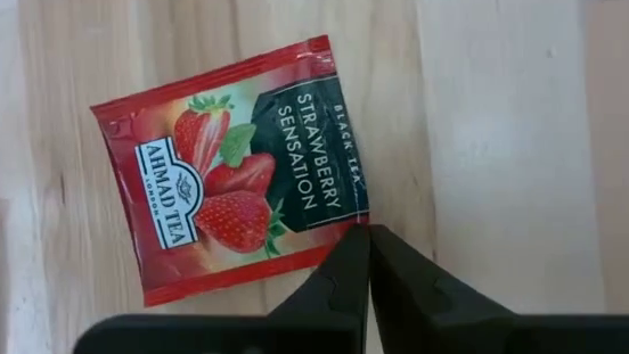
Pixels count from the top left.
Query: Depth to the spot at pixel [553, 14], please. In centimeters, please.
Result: About 8.2 cm.
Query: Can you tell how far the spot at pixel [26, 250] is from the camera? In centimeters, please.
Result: Its depth is about 11.3 cm.
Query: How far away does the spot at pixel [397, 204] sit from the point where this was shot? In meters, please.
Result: I'd say 0.092 m.
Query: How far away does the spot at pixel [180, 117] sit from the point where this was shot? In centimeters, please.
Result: Close to 9.9 cm.
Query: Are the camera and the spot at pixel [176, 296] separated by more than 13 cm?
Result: No.
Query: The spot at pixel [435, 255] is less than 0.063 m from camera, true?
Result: No.
